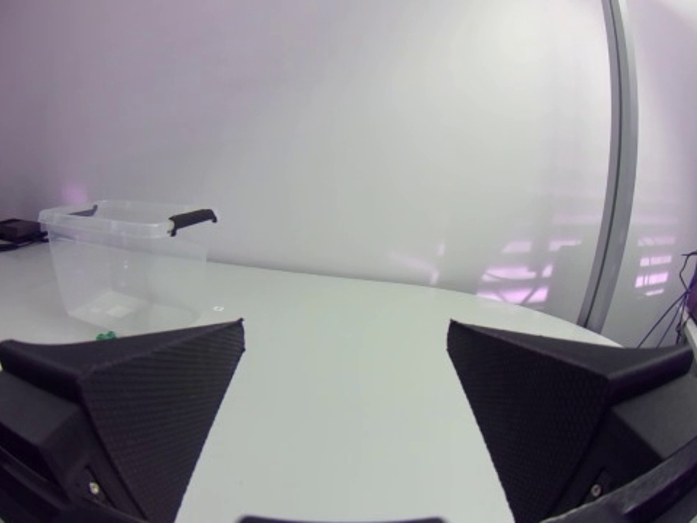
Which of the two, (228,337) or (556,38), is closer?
(228,337)

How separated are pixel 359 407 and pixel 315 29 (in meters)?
0.799

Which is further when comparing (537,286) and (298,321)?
(537,286)

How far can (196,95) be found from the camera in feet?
2.331

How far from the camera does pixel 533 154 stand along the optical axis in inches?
28.55

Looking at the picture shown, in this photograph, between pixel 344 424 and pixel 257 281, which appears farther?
pixel 257 281

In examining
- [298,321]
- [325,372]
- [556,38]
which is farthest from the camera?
[556,38]

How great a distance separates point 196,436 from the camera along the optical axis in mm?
70

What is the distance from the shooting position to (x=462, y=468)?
261 mm

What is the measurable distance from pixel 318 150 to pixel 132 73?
623 millimetres

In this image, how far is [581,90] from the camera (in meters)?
0.664

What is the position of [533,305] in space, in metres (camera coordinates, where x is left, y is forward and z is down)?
(-0.526, 0.833, 0.132)

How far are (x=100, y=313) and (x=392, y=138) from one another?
712 mm

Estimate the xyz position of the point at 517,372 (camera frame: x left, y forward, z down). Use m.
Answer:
(-0.038, 0.064, 0.025)

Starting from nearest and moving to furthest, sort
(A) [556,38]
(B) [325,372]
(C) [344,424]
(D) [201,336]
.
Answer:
(D) [201,336], (C) [344,424], (B) [325,372], (A) [556,38]

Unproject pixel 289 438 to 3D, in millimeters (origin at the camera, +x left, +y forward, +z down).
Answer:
(58, 292, 176)

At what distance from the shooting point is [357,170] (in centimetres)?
75.6

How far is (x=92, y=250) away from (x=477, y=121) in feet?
2.710

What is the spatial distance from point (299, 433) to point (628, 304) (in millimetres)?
1118

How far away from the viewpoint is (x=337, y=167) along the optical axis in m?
0.755

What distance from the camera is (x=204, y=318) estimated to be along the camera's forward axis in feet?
1.671

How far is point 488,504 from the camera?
21.3 cm

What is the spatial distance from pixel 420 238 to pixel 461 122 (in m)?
0.305
